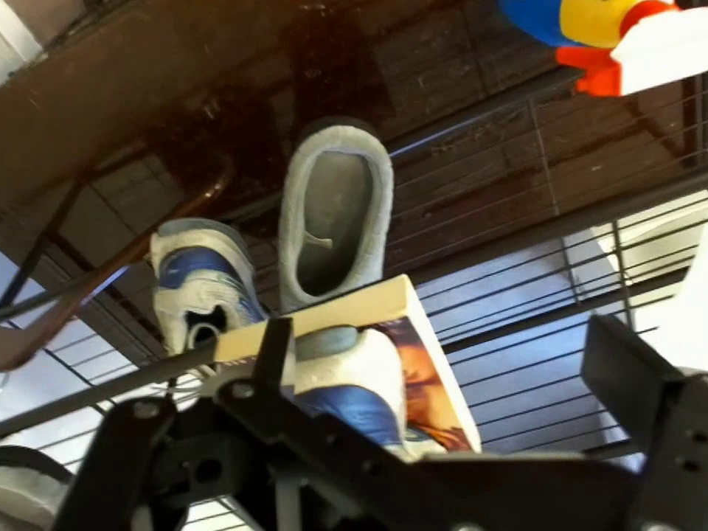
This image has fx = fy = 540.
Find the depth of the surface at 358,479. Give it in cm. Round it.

It's 8 cm away.

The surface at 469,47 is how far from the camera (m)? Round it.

Close to 0.57 m.

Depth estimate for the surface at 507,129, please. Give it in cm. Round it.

Depth: 64 cm.

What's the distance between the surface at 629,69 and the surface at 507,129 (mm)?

~322 mm

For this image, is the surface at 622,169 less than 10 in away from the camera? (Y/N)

N.

